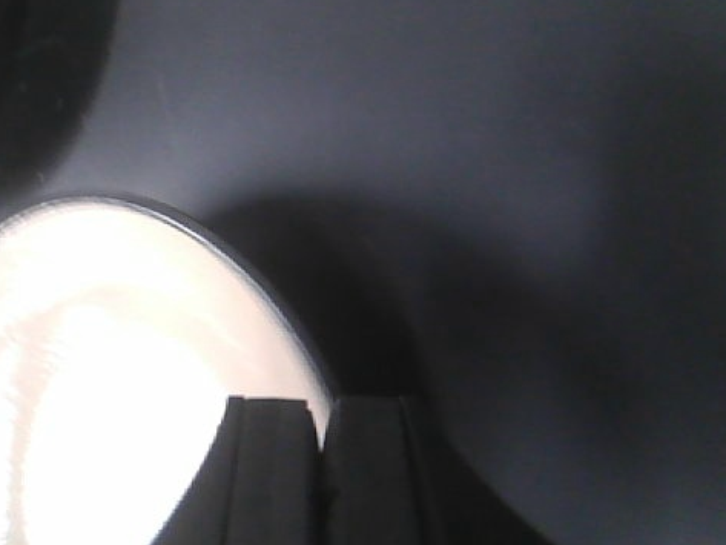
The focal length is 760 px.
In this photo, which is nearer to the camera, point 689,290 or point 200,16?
point 689,290

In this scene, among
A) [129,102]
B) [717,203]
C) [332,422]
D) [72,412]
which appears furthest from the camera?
[129,102]

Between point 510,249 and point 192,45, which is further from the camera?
point 192,45

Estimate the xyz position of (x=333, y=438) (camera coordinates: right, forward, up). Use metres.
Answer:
(-0.004, 0.096, -0.021)

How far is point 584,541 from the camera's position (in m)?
0.208

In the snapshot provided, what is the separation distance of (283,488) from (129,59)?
248mm

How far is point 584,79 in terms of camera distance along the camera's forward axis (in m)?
0.207

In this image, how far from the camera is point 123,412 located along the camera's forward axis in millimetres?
258

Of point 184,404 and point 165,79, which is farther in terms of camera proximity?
point 165,79

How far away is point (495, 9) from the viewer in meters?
0.219

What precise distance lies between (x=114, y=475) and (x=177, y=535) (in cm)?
19.8

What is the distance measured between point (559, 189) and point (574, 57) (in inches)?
1.41

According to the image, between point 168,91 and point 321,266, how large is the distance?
0.317ft

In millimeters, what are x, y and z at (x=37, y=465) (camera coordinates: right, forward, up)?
(-120, 279, -72)

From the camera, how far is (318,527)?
8.3 centimetres

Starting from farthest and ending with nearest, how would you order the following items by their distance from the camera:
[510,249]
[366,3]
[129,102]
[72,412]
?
[129,102] > [72,412] > [366,3] > [510,249]

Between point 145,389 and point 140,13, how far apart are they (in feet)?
0.482

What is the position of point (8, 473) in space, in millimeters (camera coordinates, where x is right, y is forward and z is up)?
(-132, 282, -75)

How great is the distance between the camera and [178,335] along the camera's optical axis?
237mm

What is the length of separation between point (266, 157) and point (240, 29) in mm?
48

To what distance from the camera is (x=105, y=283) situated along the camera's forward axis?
0.804ft

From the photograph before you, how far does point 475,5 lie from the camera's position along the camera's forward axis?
223mm

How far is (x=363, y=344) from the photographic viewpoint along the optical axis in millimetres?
240
